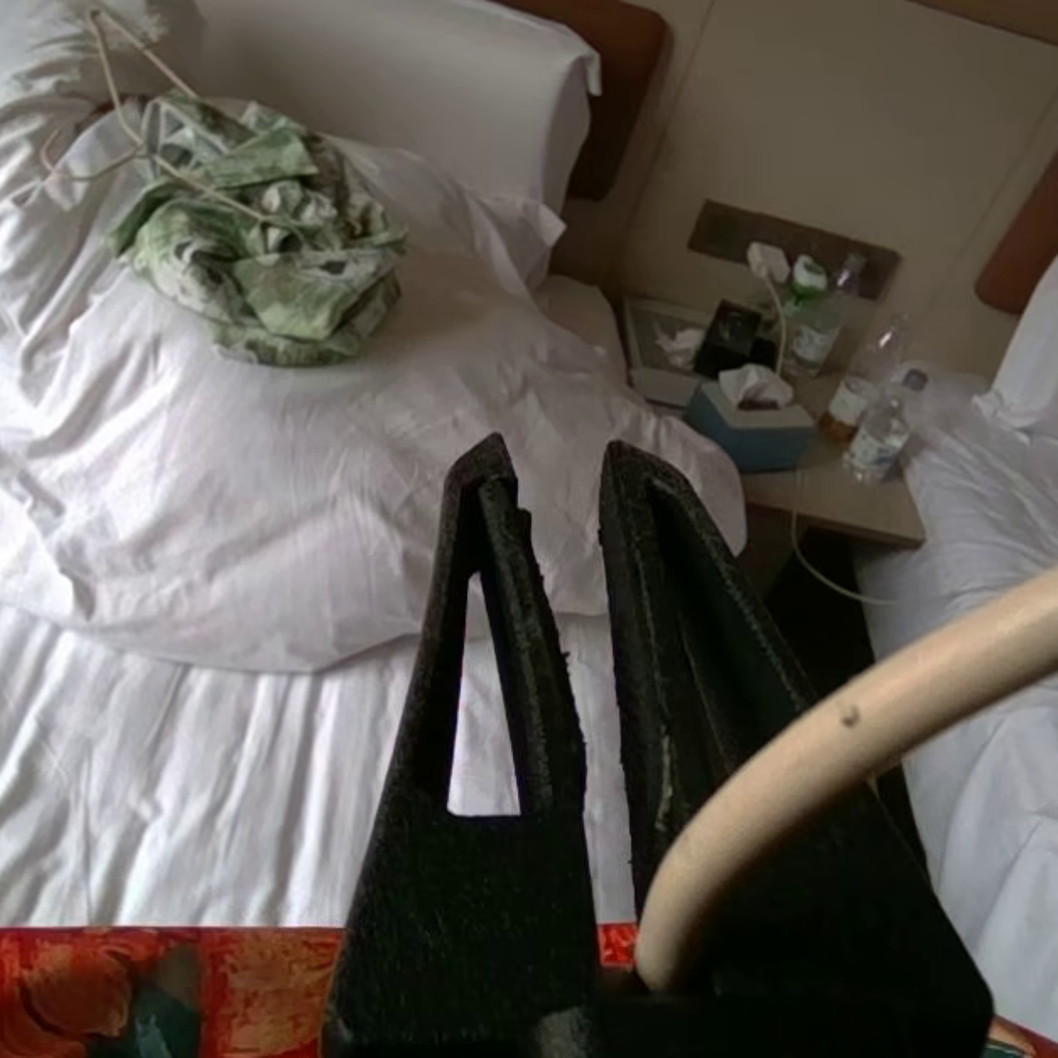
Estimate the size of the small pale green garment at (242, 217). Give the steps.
Real size ≈ 28.7 cm
Edges: (142, 128), (372, 333)
Apparent size = sqrt((372 - 142)^2 + (333 - 128)^2) = 308 px
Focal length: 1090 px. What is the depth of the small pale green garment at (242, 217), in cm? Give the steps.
Distance from the camera = focal length * real size / apparent size = 1090 * 28.7 / 308 = 101.6 cm
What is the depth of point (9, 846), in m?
0.867
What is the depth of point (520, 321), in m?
1.172
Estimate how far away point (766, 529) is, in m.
1.723
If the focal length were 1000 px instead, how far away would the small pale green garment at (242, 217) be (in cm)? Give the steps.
Distance from the camera = focal length * real size / apparent size = 1000 * 28.7 / 308 = 93.2 cm
